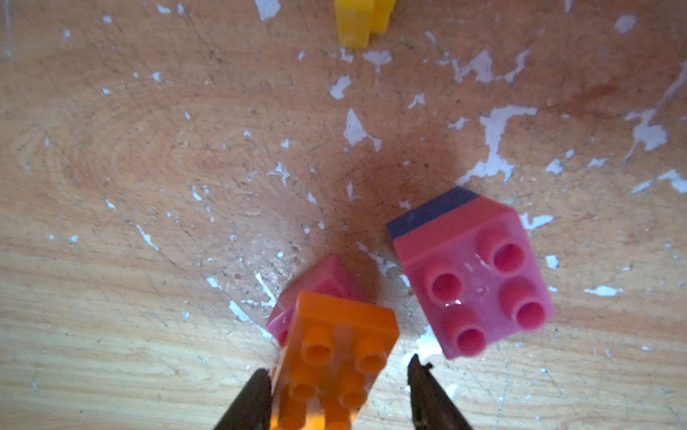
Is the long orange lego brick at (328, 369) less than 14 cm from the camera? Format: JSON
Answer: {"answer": true}
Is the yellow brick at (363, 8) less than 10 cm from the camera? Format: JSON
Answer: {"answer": true}
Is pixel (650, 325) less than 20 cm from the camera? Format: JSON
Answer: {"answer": true}
